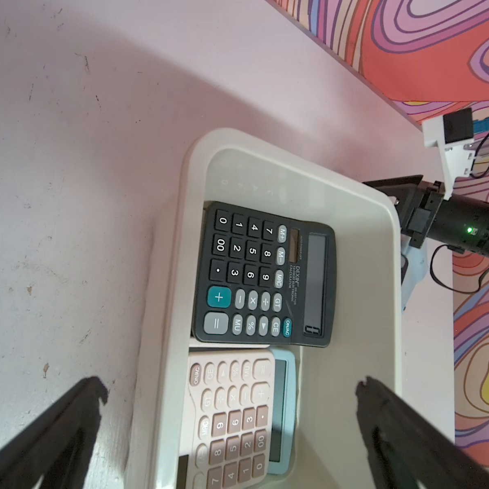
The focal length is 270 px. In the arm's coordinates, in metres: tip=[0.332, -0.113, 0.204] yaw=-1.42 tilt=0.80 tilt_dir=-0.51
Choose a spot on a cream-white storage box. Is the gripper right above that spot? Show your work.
Cream-white storage box: at (168, 321)
Going straight down, the gripper lands at: (177, 361)
Error right in the picture ≈ -0.003 m
Error up in the picture ≈ 0.018 m
Picture right, in the arm's axes = (cos(yaw), sin(yaw)) = (cos(-1.42), sin(-1.42)) = (0.150, -0.989)
Picture up, in the arm's axes = (-sin(yaw), cos(yaw)) = (0.989, 0.150)
Move = error right × picture right + error up × picture up = -0.003 × (0.150, -0.989) + 0.018 × (0.989, 0.150) = (0.017, 0.006) m
Target = tip + move = (0.332, -0.113) + (0.017, 0.006) = (0.349, -0.107) m
Length of the move = √(0.017² + 0.006²) = 0.018 m
Lined up (within 0.02 m)? 0.018 < 0.02, so yes
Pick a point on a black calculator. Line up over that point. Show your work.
Black calculator: at (261, 271)
Going straight down, the gripper lands at: (177, 361)
Error right in the picture ≈ 0.115 m
Error up in the picture ≈ 0.044 m
Picture right, in the arm's axes = (cos(yaw), sin(yaw)) = (cos(-1.42), sin(-1.42)) = (0.150, -0.989)
Picture up, in the arm's axes = (-sin(yaw), cos(yaw)) = (0.989, 0.150)
Move = error right × picture right + error up × picture up = 0.115 × (0.150, -0.989) + 0.044 × (0.989, 0.150) = (0.061, -0.107) m
Target = tip + move = (0.332, -0.113) + (0.061, -0.107) = (0.393, -0.220) m
Length of the move = √(0.061² + (-0.107)²) = 0.123 m
Lined up before moving (within 0.02 m)? 0.123 ≥ 0.02, so no
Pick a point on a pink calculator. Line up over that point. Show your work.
Pink calculator: at (232, 419)
Going straight down, the gripper lands at: (177, 361)
Error right in the picture ≈ 0.098 m
Error up in the picture ≈ -0.086 m
Picture right, in the arm's axes = (cos(yaw), sin(yaw)) = (cos(-1.42), sin(-1.42)) = (0.150, -0.989)
Picture up, in the arm's axes = (-sin(yaw), cos(yaw)) = (0.989, 0.150)
Move = error right × picture right + error up × picture up = 0.098 × (0.150, -0.989) + (-0.086) × (0.989, 0.150) = (-0.070, -0.110) m
Target = tip + move = (0.332, -0.113) + (-0.070, -0.110) = (0.262, -0.223) m
Length of the move = √((-0.070)² + (-0.110)²) = 0.130 m
Lined up before moving (within 0.02 m)? 0.130 ≥ 0.02, so no
